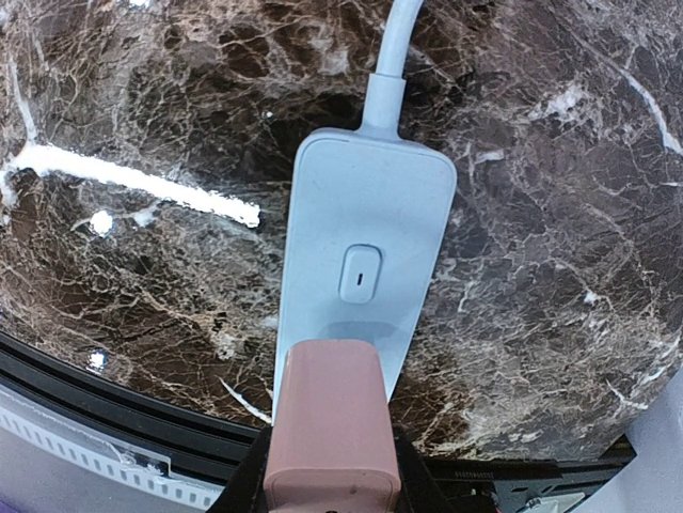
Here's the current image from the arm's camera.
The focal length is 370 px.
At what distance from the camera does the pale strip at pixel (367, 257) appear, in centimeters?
Somewhere near 10.1 cm.
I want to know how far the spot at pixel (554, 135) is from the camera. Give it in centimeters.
It's 11.3 cm away.
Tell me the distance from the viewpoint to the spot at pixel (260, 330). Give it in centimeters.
It's roughly 14.9 cm from the lens.
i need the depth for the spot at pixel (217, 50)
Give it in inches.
The camera is 3.9 in from the spot at pixel (217, 50).
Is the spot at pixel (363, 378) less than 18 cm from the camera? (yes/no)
yes
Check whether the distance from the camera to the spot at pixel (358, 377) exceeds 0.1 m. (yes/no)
no
